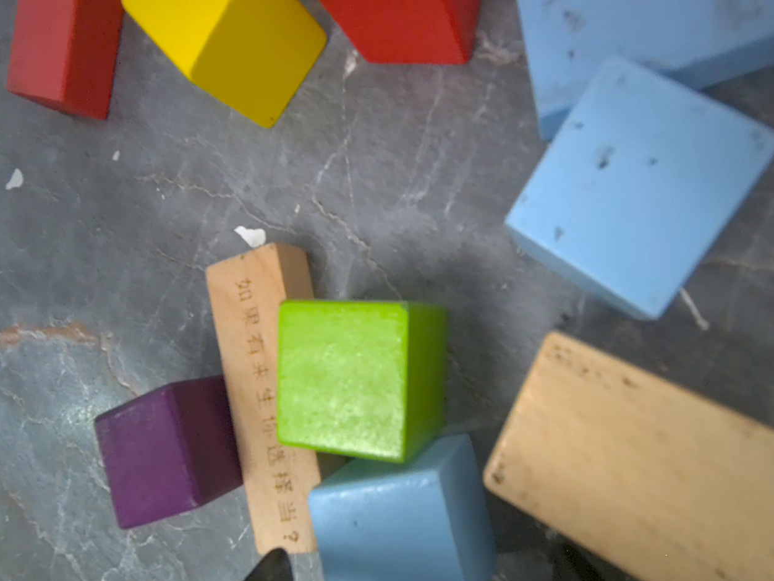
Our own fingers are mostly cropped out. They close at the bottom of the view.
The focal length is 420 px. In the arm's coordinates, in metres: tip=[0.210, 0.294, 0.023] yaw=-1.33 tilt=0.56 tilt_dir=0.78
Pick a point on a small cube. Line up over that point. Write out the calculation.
Small cube: pixel (167, 438)
Spot straight below the gripper: (423, 566)
Error right in the image ≈ -0.061 m
Error up in the image ≈ 0.026 m
Image right, in the arm's axes = (cos(yaw), sin(yaw)) = (cos(-1.33), sin(-1.33)) = (0.238, -0.971)
Image up, in the arm's axes = (-sin(yaw), cos(yaw)) = (0.971, 0.238)
Move = error right × image right + error up × image up = -0.061 × (0.238, -0.971) + 0.026 × (0.971, 0.238) = (0.011, 0.065) m
Target = tip + move = (0.210, 0.294) + (0.011, 0.065) = (0.221, 0.359) m
Distance to move = √(0.011² + 0.065²) = 0.066 m
Lined up before moving (within 0.02 m)? 0.066 ≥ 0.02, so no
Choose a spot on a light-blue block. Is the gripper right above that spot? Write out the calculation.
Light-blue block: pixel (706, 20)
Spot straight below the gripper: (423, 566)
Error right in the image ≈ 0.055 m
Error up in the image ≈ 0.104 m
Image right, in the arm's axes = (cos(yaw), sin(yaw)) = (cos(-1.33), sin(-1.33)) = (0.238, -0.971)
Image up, in the arm's axes = (-sin(yaw), cos(yaw)) = (0.971, 0.238)
Move = error right × image right + error up × image up = 0.055 × (0.238, -0.971) + 0.104 × (0.971, 0.238) = (0.114, -0.029) m
Target = tip + move = (0.210, 0.294) + (0.114, -0.029) = (0.324, 0.265) m
Distance to move = √(0.114² + (-0.029)²) = 0.118 m
Lined up (within 0.02 m)? 0.118 ≥ 0.02, so no
